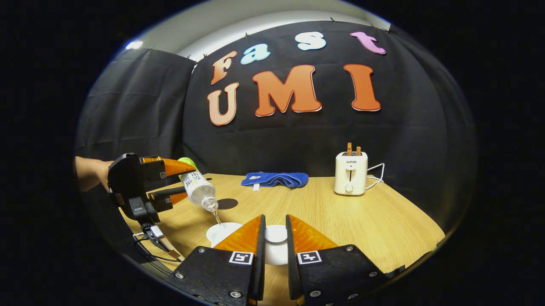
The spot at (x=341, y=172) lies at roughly 424 mm from the camera.
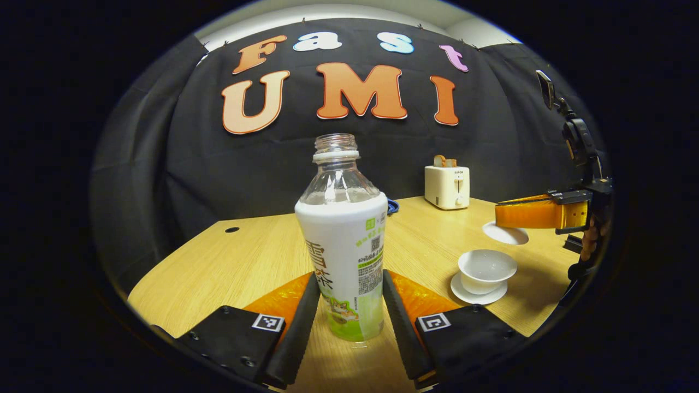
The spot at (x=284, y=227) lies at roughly 488 mm from the camera.
